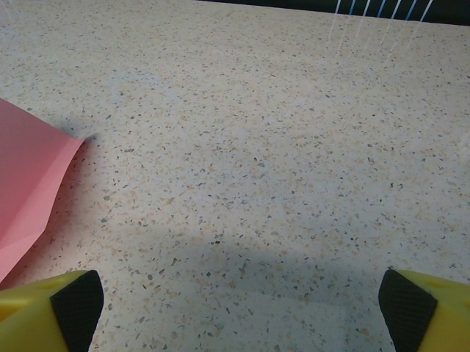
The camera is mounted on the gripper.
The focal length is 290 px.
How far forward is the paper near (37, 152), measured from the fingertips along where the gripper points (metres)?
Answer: 0.112 m.
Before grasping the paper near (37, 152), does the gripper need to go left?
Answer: Yes.
